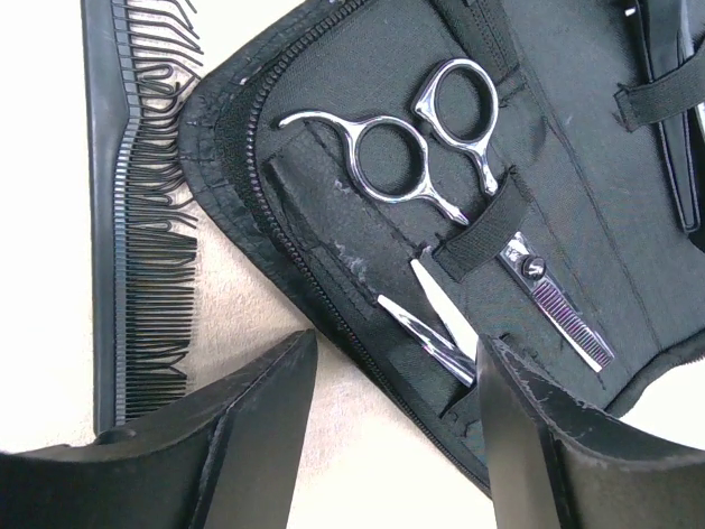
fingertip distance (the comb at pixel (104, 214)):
9 centimetres.
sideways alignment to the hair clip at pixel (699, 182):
12 centimetres to the right.
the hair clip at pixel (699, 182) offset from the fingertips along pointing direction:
7 centimetres.
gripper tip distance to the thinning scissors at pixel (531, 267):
6 centimetres.
